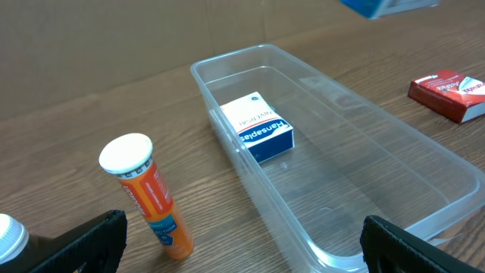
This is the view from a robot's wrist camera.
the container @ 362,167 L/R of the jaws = Right
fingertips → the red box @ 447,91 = 400 millimeters
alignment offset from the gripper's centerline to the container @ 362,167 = 134 millimeters to the right; 80 millimeters down
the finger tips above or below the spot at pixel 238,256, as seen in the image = Above
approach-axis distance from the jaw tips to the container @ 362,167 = 162 millimeters
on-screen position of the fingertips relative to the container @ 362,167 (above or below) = Below
